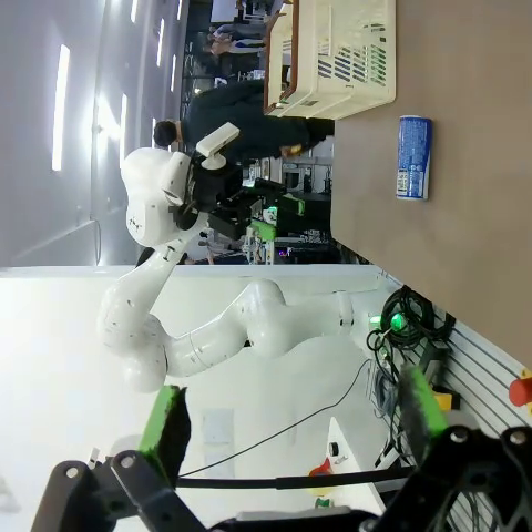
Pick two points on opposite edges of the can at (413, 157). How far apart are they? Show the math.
Real span: about 5.4 cm
Edges: (397, 157), (431, 159)
Apparent span = sqrt((431 - 397)^2 + (159 - 157)^2) = 34 px
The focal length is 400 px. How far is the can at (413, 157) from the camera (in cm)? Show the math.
Depth = focal length * real span / apparent span = 400 * 5.4 / 34 = 63.5 cm
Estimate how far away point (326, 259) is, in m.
3.668
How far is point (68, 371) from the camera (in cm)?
179.1
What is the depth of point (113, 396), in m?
1.856
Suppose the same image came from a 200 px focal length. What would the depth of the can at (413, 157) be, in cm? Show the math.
Depth = focal length * real span / apparent span = 200 * 5.4 / 34 = 31.8 cm
